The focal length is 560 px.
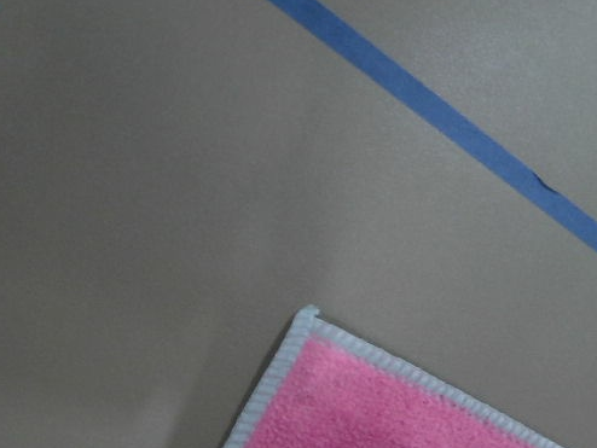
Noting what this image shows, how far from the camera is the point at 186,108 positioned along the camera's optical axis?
0.177m

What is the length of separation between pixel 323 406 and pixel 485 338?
2.68 inches

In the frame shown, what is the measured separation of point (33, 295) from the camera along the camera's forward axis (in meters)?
0.164

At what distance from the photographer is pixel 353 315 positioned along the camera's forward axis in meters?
0.194

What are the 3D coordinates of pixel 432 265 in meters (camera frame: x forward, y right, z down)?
(0.203, 0.049, 0.015)

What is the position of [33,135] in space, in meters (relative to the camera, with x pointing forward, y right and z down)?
(0.164, -0.076, -0.025)

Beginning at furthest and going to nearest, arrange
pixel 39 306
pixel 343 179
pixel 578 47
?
1. pixel 578 47
2. pixel 343 179
3. pixel 39 306

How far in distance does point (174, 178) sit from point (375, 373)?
95 mm

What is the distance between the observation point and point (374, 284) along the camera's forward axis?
0.196 metres

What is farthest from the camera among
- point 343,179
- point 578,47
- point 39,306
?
point 578,47

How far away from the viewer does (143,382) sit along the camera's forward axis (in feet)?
0.566

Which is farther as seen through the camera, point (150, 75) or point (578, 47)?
point (578, 47)

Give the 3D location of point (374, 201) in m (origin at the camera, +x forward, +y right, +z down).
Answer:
(0.196, 0.026, -0.008)

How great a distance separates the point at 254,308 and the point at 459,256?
3.12 inches

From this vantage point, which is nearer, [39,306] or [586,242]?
[39,306]

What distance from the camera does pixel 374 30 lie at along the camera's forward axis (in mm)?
196

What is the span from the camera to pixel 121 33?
0.171 m

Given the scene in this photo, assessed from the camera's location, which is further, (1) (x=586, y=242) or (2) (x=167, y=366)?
(1) (x=586, y=242)

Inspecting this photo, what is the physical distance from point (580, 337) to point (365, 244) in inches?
4.05

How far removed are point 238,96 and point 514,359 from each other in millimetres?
142

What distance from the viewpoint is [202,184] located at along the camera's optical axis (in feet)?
0.585

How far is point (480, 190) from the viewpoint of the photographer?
20.9 centimetres

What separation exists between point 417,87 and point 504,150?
4.3 cm
